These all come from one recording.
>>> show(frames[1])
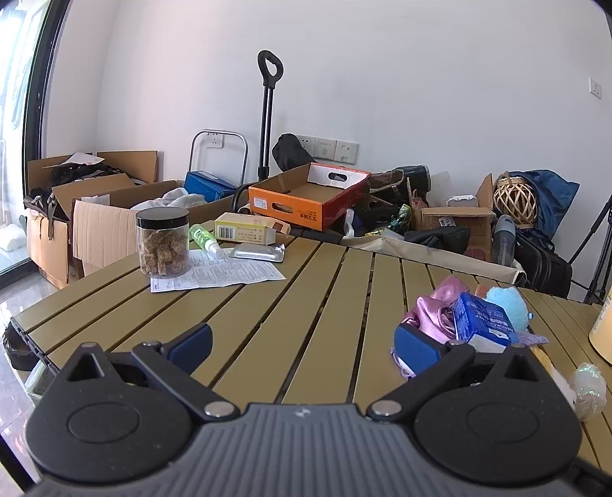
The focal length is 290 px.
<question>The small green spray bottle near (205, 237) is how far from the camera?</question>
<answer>Around 51.4 centimeters.</answer>
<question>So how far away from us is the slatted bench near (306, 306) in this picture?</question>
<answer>38.5 centimeters from the camera.</answer>
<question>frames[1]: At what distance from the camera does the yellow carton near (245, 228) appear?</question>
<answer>The camera is 56.3 centimeters from the yellow carton near (245, 228).</answer>
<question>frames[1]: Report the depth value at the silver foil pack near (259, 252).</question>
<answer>About 51.7 centimeters.</answer>
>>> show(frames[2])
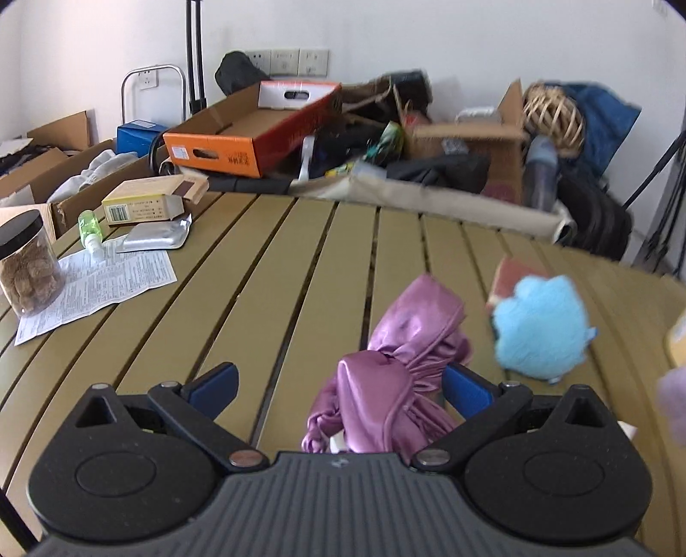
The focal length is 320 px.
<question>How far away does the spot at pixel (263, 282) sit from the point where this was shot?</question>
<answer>About 30.4 centimeters.</answer>
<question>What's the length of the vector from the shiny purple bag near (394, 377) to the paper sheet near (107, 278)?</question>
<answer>Close to 32.4 centimeters.</answer>
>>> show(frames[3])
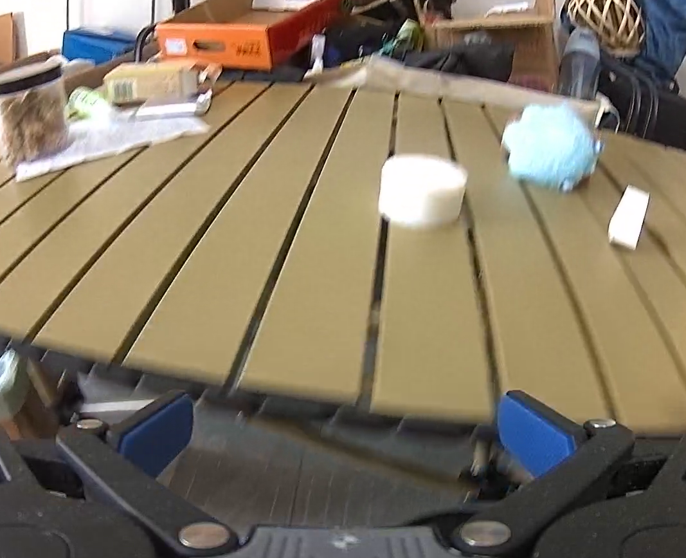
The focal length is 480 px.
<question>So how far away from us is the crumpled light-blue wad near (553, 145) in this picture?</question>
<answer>I'd estimate 39.6 centimeters.</answer>
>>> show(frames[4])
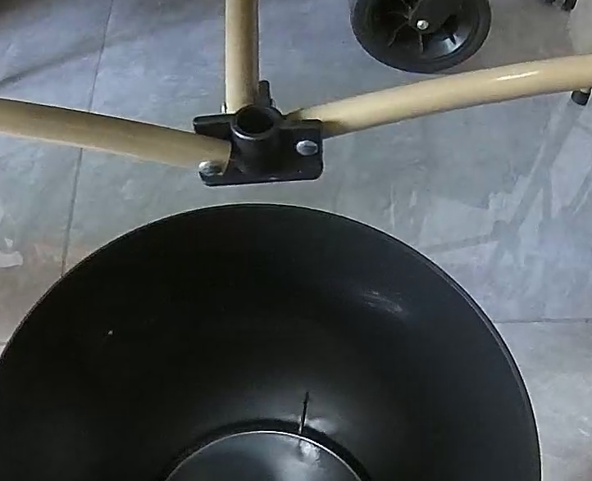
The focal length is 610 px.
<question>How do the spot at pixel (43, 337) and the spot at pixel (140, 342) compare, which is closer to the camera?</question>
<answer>The spot at pixel (43, 337) is in front.</answer>
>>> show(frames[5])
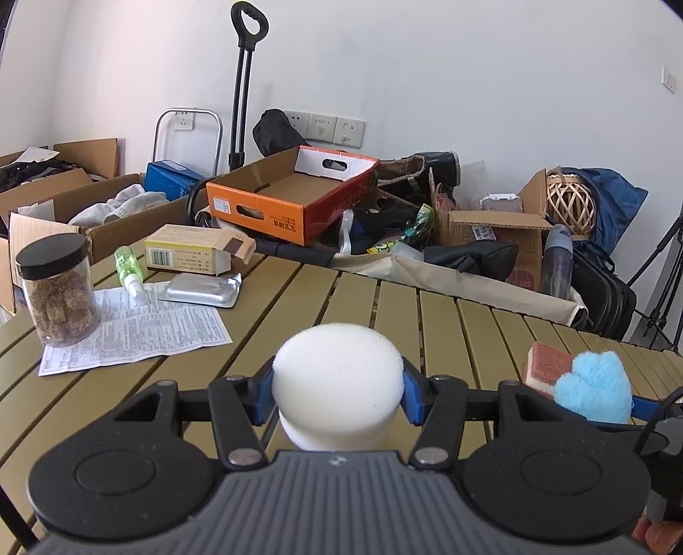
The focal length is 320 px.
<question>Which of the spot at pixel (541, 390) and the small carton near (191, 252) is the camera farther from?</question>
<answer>That would be the small carton near (191, 252).</answer>
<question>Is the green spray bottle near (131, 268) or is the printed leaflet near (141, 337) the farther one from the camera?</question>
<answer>The green spray bottle is further away.</answer>
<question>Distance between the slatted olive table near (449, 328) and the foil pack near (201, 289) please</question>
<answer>About 31.3 centimeters apart.</answer>
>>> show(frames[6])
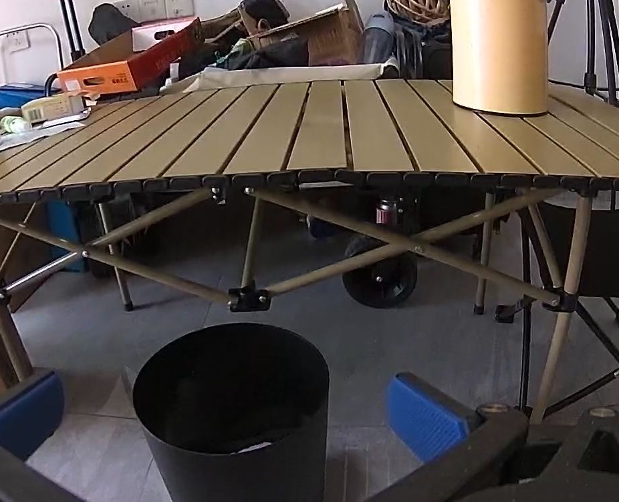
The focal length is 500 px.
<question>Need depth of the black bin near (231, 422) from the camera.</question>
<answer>Roughly 68.6 centimeters from the viewpoint.</answer>
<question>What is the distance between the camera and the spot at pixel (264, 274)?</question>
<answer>About 128.2 centimeters from the camera.</answer>
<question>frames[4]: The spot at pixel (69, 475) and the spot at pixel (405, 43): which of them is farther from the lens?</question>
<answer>It would be the spot at pixel (405, 43).</answer>
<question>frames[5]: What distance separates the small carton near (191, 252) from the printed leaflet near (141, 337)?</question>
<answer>15.0 centimeters</answer>
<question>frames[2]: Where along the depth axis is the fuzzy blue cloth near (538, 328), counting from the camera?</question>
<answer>Roughly 21.7 centimeters.</answer>
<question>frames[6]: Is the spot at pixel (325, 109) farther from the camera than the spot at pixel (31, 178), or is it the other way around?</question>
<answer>The spot at pixel (325, 109) is farther.</answer>
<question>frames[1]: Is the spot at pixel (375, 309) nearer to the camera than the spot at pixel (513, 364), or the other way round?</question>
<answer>The spot at pixel (513, 364), it seems.</answer>
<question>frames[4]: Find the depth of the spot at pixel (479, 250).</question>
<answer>It's 60.3 centimeters away.</answer>
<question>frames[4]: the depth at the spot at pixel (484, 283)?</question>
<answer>It's about 58.1 centimeters away.</answer>
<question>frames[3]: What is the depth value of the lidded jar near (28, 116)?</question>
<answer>39.3 centimeters from the camera.</answer>
